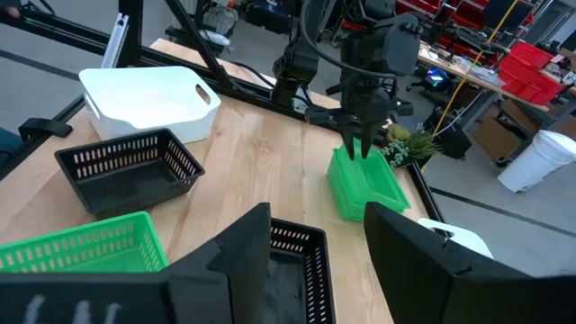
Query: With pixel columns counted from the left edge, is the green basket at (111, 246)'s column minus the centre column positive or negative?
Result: Negative.
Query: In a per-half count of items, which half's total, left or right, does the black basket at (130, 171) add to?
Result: Left.
